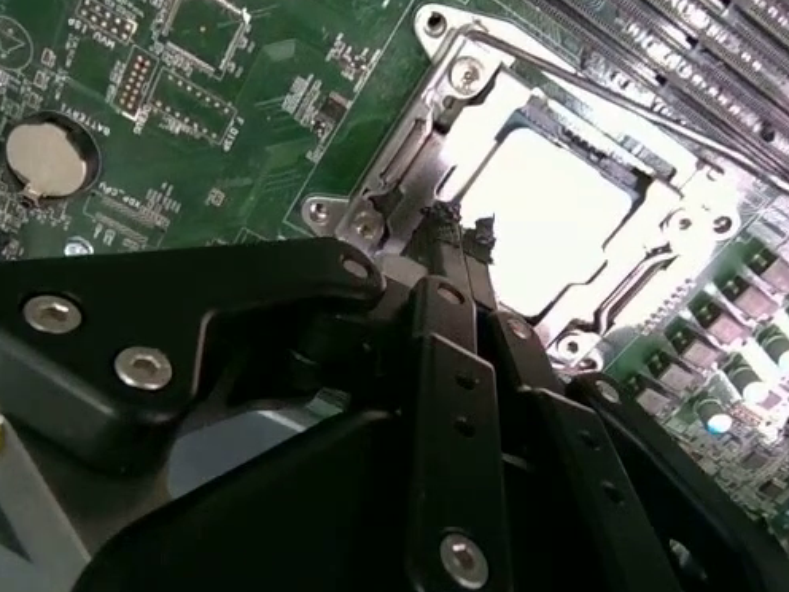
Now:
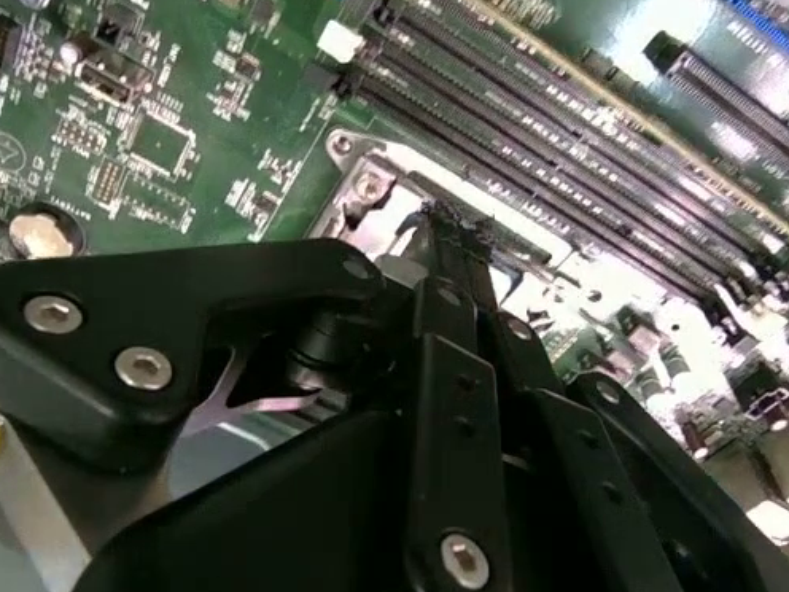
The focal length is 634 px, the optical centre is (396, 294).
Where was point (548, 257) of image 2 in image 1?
[672, 172]
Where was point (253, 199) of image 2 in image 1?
[317, 103]
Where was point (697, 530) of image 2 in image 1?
on the gripper
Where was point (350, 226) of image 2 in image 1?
[439, 131]
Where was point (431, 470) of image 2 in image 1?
on the gripper
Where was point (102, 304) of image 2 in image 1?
on the gripper
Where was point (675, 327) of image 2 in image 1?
out of view
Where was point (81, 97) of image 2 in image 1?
out of view
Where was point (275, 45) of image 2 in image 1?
out of view
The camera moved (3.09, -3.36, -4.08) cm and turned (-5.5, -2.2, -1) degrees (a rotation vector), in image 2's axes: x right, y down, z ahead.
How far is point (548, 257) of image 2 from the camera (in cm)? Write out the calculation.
In image 1: (672, 172)
Lens distortion: small
Without the rotation = (672, 172) rotated by (5.5, 2.2, 1) degrees = (711, 110)
Parallax in x = 711 - 548 = 163 px
Pixels from centre = 711 - 396 = 315 px
Depth = (focal length · move right - pixels from centre · move ahead) / parallax = (634 · 3.09 - 315 · (-4.08)) / 163 = (1959.06 - (-1285.2)) / 163 = 3244.26 / 163 = 19.9 cm
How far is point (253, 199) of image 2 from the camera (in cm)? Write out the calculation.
In image 1: (317, 103)
Lens distortion: small
Without the rotation = (317, 103) rotated by (5.5, 2.2, 1) degrees = (343, 34)
Parallax in y = 34 - 199 = -165 px
Pixels from centre = 34 - 294 = -260 px
Depth = (focal length · move down - pixels from centre · move ahead) / parallax = (634 · (-3.36) - (-260) · (-4.08)) / (-165) = (-2130.24 - 1060.8) / (-165) = -3191.04 / (-165) = 19.3 cm
